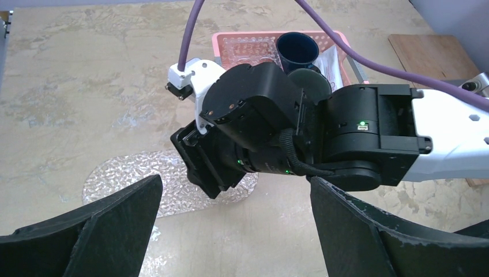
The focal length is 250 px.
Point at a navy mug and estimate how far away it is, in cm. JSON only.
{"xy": [297, 48], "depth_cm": 54.0}
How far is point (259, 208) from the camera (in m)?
0.434
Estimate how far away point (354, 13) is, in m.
0.736
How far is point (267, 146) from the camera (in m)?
0.218
